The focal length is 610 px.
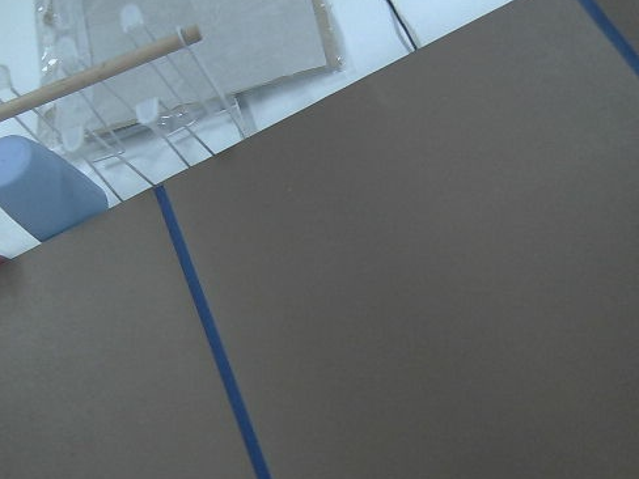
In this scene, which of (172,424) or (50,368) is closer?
(172,424)

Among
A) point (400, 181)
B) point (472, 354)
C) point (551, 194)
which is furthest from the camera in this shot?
point (400, 181)

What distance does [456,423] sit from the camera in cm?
43.1

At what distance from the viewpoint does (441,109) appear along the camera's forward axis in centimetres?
51.9

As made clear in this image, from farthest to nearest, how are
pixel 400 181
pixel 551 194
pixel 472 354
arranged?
pixel 400 181 > pixel 551 194 > pixel 472 354

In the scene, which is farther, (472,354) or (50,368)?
(50,368)

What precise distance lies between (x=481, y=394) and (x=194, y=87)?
1.456 ft

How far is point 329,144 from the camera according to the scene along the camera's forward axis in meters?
0.53

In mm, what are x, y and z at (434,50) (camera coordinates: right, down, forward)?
(100, -165, 539)

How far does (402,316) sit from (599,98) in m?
0.24

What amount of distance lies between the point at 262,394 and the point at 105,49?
497 mm

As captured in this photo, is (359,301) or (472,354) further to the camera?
(359,301)

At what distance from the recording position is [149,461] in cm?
46.8

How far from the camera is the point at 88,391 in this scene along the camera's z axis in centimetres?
49.9

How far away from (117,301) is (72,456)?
129 mm

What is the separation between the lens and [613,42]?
0.51 metres

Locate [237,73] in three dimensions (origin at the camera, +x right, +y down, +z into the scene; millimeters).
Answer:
(-91, -185, 692)

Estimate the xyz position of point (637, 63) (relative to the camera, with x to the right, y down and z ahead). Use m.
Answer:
(0.257, -0.142, 0.496)

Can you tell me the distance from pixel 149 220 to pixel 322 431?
0.787ft

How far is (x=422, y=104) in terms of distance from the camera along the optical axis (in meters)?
0.53

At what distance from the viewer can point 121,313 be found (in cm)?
51.7

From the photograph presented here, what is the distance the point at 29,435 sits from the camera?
1.628 feet

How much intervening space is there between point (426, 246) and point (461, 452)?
0.16 m
